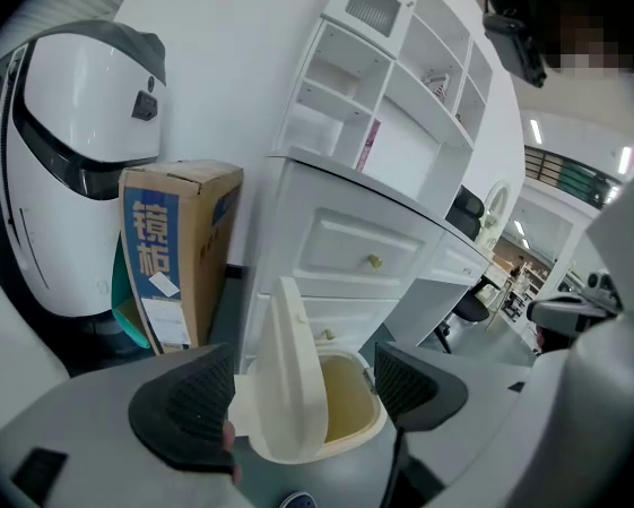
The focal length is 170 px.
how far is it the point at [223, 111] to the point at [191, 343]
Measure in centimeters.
95.2 centimeters
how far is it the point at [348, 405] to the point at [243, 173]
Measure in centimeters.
99.4 centimeters
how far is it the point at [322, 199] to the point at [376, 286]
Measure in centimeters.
25.0 centimeters
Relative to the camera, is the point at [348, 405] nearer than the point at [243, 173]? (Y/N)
Y
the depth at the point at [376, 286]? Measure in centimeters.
38.5 centimeters
